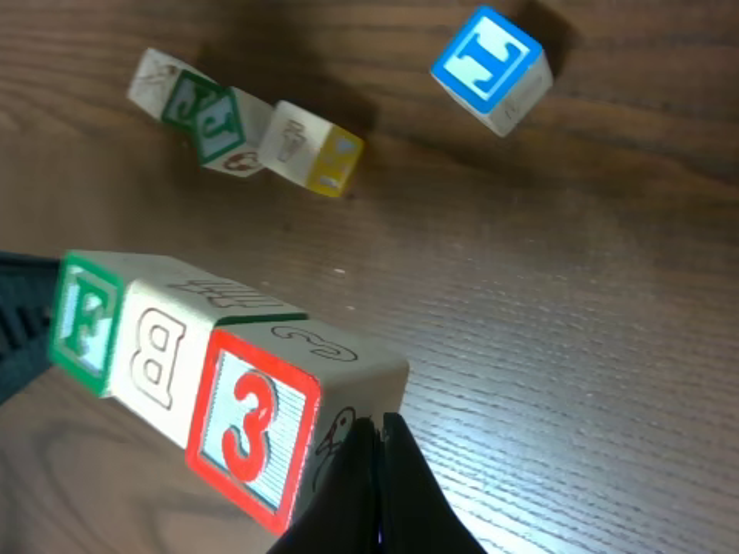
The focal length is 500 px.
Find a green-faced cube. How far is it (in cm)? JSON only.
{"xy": [234, 114], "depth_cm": 22.9}
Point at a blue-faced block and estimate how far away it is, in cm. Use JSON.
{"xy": [490, 70], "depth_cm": 17.5}
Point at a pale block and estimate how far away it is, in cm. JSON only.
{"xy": [299, 377], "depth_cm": 8.4}
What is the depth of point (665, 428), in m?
0.174
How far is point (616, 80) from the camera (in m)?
0.184
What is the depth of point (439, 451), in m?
0.212
